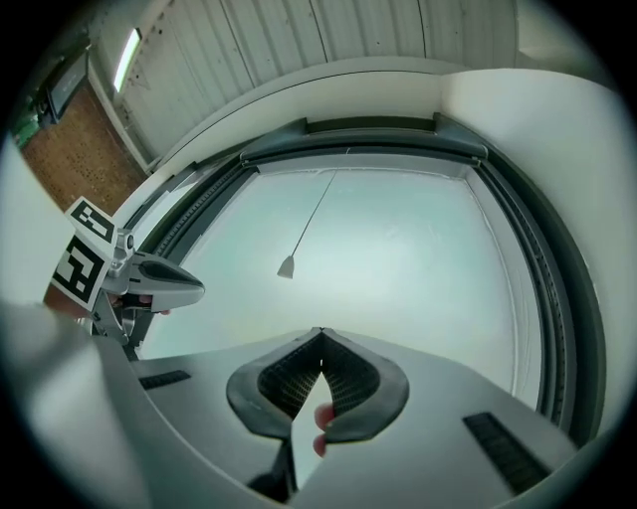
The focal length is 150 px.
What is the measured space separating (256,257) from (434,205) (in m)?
0.415

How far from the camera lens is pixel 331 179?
0.430m

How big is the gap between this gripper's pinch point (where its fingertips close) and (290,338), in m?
0.116

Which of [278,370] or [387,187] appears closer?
[278,370]

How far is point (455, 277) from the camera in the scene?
7.56 inches

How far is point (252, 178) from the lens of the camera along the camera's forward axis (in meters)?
0.541

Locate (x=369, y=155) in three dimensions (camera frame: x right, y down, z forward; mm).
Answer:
(141, -289, 385)

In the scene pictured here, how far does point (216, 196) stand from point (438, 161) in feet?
2.304

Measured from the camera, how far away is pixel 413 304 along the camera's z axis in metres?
0.188

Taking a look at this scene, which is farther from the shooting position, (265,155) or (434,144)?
(265,155)

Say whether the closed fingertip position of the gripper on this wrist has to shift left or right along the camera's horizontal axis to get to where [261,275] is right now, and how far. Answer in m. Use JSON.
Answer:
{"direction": "left", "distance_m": 0.107}

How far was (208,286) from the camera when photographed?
0.919 feet

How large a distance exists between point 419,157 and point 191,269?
2.315ft

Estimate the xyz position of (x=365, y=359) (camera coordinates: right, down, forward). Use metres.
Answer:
(0.023, 0.056, 0.068)

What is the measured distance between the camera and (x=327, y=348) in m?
0.097

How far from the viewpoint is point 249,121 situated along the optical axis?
933 mm

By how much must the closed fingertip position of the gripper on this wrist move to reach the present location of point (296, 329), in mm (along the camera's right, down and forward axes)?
(-30, 57, 95)

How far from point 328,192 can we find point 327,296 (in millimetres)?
286

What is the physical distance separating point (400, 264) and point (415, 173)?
0.337 meters

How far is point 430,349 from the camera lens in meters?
0.148

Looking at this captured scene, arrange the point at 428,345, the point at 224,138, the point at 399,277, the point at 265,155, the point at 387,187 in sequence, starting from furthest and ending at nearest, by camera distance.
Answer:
the point at 224,138 > the point at 265,155 > the point at 387,187 > the point at 399,277 > the point at 428,345

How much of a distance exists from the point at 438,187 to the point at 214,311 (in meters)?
0.599

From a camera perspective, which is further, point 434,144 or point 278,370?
point 434,144

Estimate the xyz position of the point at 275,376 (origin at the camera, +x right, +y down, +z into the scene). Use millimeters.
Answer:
(-23, 62, 62)

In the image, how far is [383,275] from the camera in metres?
0.224

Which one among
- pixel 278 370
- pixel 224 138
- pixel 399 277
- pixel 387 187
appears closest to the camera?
pixel 278 370

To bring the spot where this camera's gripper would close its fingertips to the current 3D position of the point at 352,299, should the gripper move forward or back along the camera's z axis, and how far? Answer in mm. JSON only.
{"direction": "forward", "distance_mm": 106}
